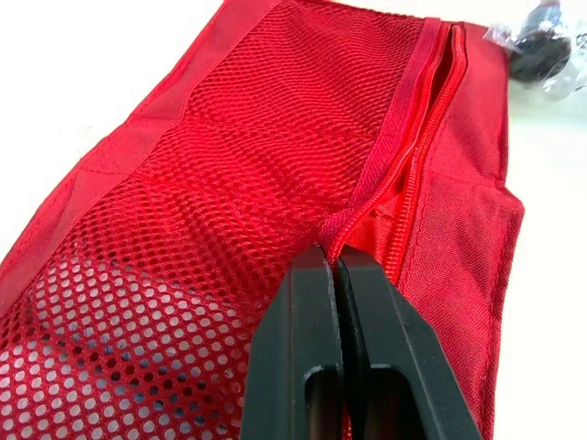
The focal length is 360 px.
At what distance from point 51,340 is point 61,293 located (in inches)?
0.56

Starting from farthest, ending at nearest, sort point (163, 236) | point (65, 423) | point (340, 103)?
point (340, 103)
point (163, 236)
point (65, 423)

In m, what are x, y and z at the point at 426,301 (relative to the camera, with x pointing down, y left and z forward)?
(0.022, -0.036, 0.100)

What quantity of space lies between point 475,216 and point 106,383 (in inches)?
4.87

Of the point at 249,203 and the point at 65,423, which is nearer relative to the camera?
the point at 65,423

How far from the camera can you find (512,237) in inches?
5.01

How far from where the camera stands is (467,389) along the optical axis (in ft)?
0.310

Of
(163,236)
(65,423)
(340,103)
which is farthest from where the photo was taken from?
(340,103)

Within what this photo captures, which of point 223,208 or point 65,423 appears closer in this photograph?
point 65,423

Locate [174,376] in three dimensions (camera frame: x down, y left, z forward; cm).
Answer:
(4.0, 3.1, 9.3)

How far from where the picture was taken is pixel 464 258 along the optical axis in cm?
11.3

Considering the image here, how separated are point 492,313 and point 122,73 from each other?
0.224m

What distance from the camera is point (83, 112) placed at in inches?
7.70

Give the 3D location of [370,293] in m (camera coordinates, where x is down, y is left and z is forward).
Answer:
(0.014, -0.014, 0.068)

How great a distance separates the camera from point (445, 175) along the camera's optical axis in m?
0.132

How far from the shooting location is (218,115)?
0.153m

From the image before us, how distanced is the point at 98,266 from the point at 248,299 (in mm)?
50

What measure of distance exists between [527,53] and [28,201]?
0.832 feet

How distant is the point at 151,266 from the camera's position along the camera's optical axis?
0.110m

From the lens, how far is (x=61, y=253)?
11.6 centimetres

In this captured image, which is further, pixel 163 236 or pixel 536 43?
pixel 536 43

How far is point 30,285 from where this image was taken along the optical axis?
0.366ft
